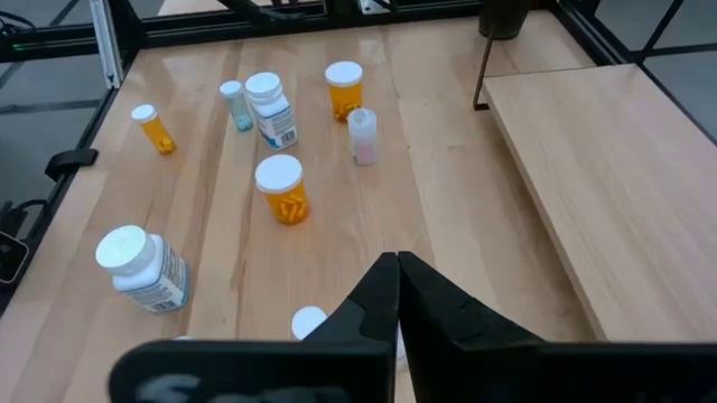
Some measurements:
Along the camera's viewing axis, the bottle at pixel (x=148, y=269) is 29.5 centimetres out.
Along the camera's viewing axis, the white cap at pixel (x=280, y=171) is 34.7 centimetres out.
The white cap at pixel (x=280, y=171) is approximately 4.4 centimetres in width.
